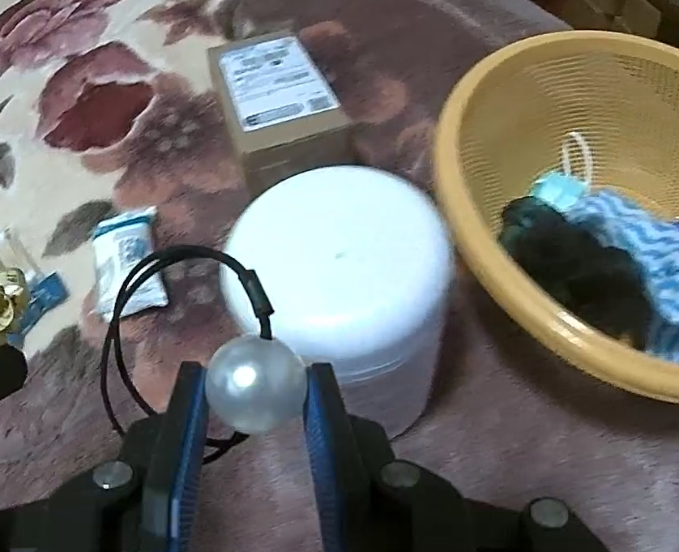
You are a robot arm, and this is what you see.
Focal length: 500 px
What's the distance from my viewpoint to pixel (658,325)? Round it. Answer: I'd say 9 in.
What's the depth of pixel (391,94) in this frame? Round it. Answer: Estimated at 18 in.
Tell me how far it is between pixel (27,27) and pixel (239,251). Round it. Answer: Somewhere around 34 in.
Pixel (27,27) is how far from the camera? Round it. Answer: I'd estimate 28 in.
